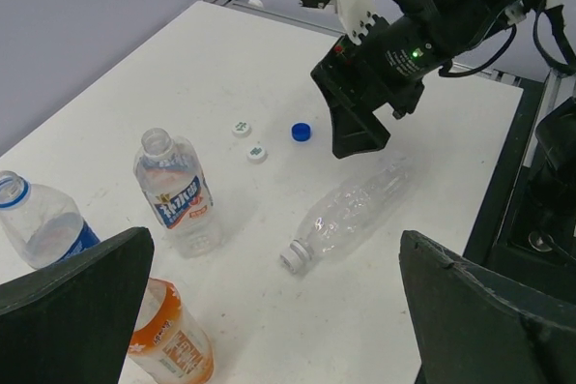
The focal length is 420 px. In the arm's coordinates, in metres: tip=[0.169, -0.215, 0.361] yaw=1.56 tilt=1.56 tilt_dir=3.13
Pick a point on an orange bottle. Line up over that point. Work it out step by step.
Orange bottle: pixel (169, 341)
Going straight down, the gripper lands: below the picture
Gap right in the picture ≈ -0.101 m
Gap up in the picture ≈ 0.034 m
Picture right, in the arm's axes = (cos(yaw), sin(yaw)) = (cos(1.56), sin(1.56)) = (0.011, 1.000)
Picture up, in the arm's axes = (-sin(yaw), cos(yaw)) = (-1.000, 0.011)
Move = gap right · picture right + gap up · picture up = -0.101 · (0.011, 1.000) + 0.034 · (-1.000, 0.011) = (-0.035, -0.101) m
New position = tip + move = (0.169, -0.215) + (-0.035, -0.101) = (0.134, -0.316) m
Distance to move = √((-0.035)² + (-0.101)²) = 0.107 m
Lined up already (within 0.02 m)? 0.107 ≥ 0.02, so no
